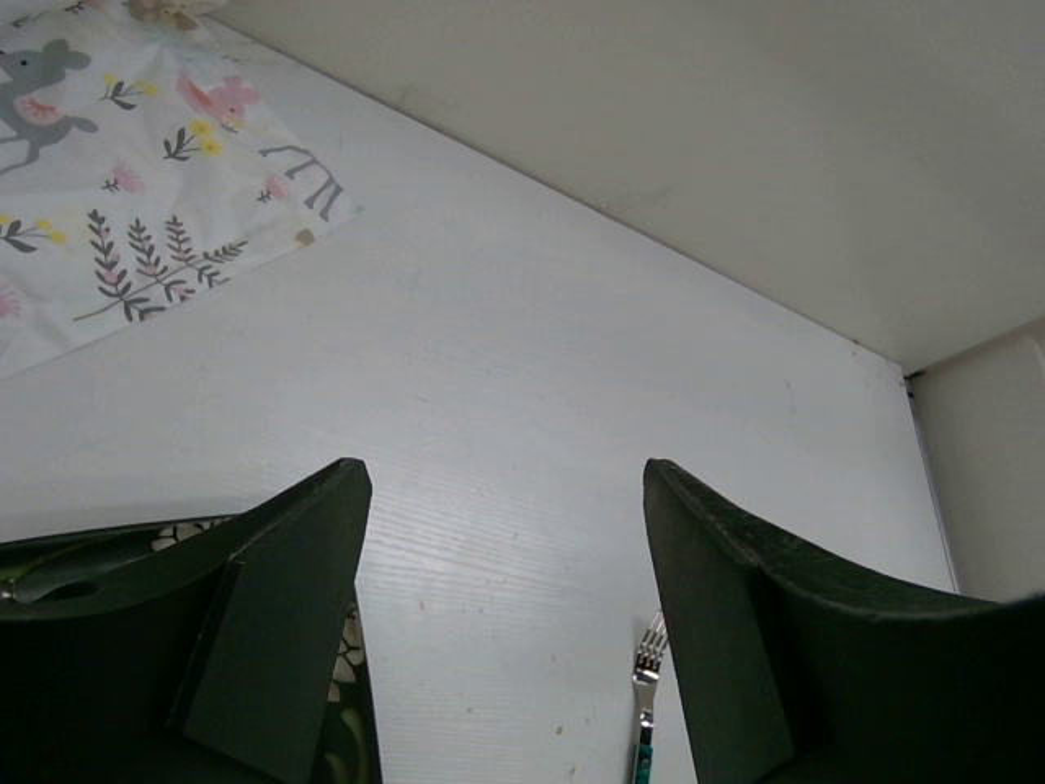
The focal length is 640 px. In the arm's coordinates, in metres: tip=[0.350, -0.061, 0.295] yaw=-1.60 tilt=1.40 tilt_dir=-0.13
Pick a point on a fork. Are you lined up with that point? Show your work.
Fork: at (644, 698)
Spot straight below the gripper: (263, 627)
Error right in the image ≈ 0.280 m
Error up in the image ≈ -0.031 m
Image right, in the arm's axes = (cos(yaw), sin(yaw)) = (cos(-1.60), sin(-1.60)) = (-0.029, -1.000)
Image up, in the arm's axes = (-sin(yaw), cos(yaw)) = (1.000, -0.029)
Move = error right · image right + error up · image up = 0.280 · (-0.029, -1.000) + (-0.031) · (1.000, -0.029) = (-0.039, -0.279) m
New position = tip + move = (0.350, -0.061) + (-0.039, -0.279) = (0.311, -0.340) m
Distance to move = √((-0.039)² + (-0.279)²) = 0.282 m
Lined up (within 0.02 m)? 0.282 ≥ 0.02, so no
